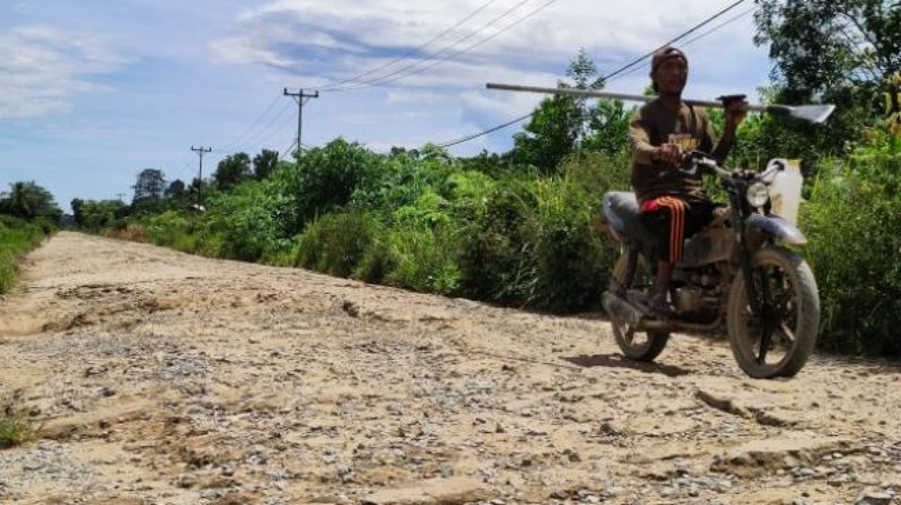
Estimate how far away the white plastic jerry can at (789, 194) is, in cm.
595.7
